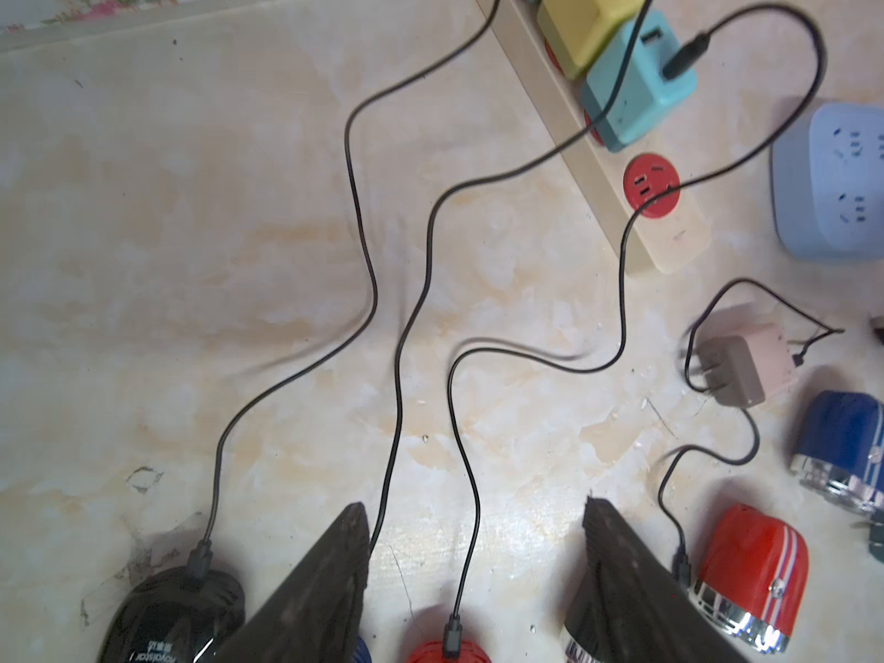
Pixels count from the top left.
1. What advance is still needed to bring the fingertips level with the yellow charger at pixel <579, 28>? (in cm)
16.1cm
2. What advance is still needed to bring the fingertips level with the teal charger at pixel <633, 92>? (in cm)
14.0cm
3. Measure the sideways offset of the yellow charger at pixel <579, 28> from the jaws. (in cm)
right 5.3cm
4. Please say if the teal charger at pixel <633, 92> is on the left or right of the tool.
right
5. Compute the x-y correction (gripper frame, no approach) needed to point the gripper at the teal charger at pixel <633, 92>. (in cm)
right 7.7cm, then up 9.9cm
